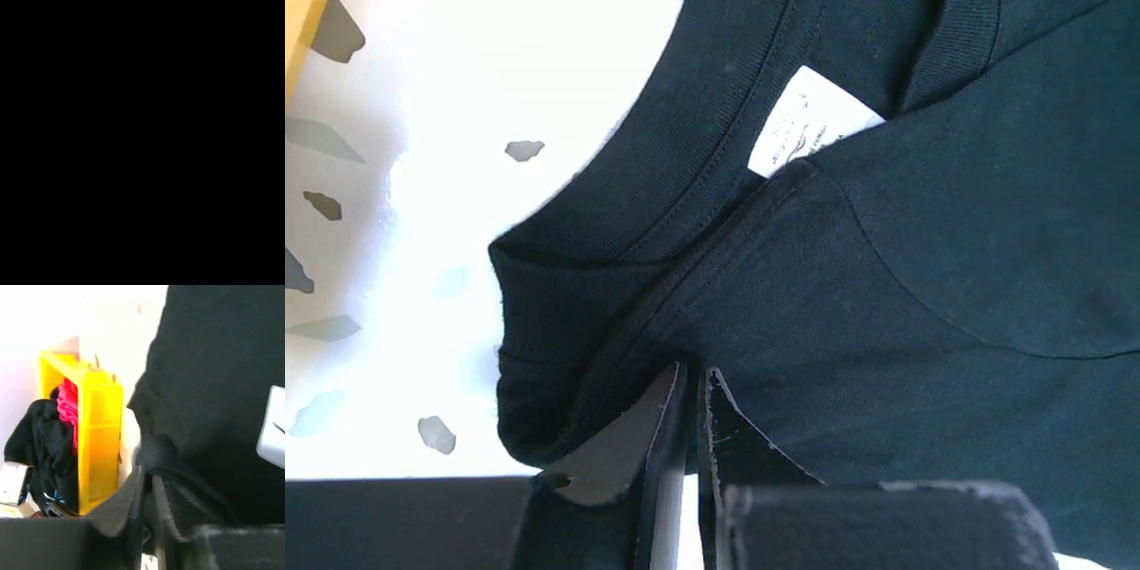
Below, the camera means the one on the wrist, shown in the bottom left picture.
**Which way is the black t-shirt at [251, 343] from the fingertips, left or right, and how far? No need to be exact. Don't use digits.**
right: seven centimetres

**How far must I push the gripper forward so the fingertips line up with the black t-shirt at [251, 343]? No need to be exact. Don't use digits.**
nine centimetres

